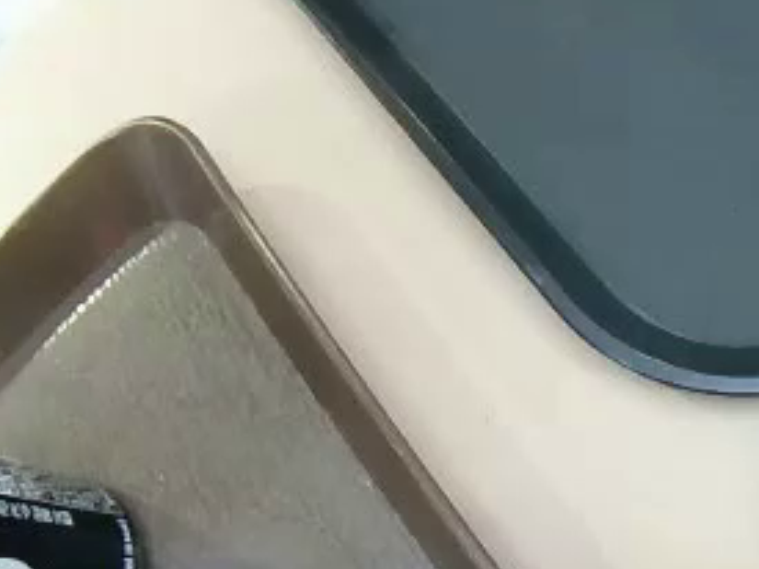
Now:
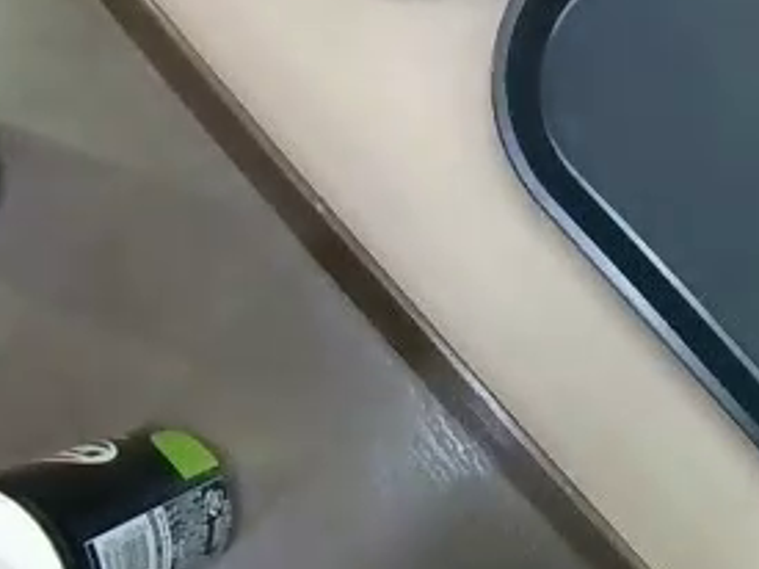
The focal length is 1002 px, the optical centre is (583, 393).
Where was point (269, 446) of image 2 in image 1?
out of view
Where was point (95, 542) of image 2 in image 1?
out of view
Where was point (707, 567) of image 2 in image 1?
out of view
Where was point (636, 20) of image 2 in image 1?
out of view
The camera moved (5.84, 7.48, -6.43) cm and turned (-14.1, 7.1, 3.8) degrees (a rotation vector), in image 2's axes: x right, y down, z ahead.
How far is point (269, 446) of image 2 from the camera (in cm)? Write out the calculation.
Same point in image 1: out of view, so can't triangulate
Estimated depth: about 32.0 cm
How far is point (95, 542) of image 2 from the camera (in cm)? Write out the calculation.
Same point in image 1: out of view, so can't triangulate
Estimated depth: about 22.4 cm
